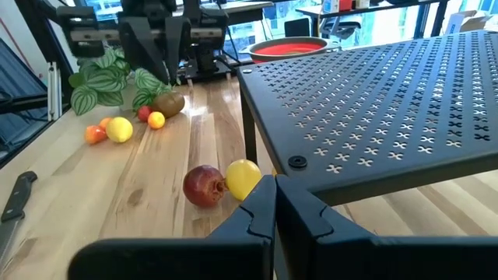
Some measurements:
Question: After swapping the dark red apple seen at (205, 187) with the top lemon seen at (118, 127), is the top lemon on the right or left side of the dark red apple, as seen by the camera?
Answer: Right

Question: If the top lemon and the dark red apple were swept rightward together in the camera's view, which of the top lemon or the dark red apple would be at the back, liable to be bumped from behind?
Answer: The top lemon

Question: Using a heat-style depth colormap where near is light and far is dark, would the dark red apple or the tiny orange fruit seen at (156, 120) be the darker patch? Answer the tiny orange fruit seen at (156, 120) or the dark red apple.
Answer: The tiny orange fruit

Question: Suppose a sheet of paper hides the photo's right half. Would most of the tiny orange fruit seen at (156, 120) be hidden?
Answer: No

Question: Would a depth camera at this viewpoint give the tiny orange fruit seen at (156, 120) a lesser depth reading than the dark red apple?
Answer: No

Question: With y measured upward from the image's bottom edge, which of the dark red apple or the tiny orange fruit seen at (156, 120) comes first when sorting by y ascending?
Answer: The dark red apple

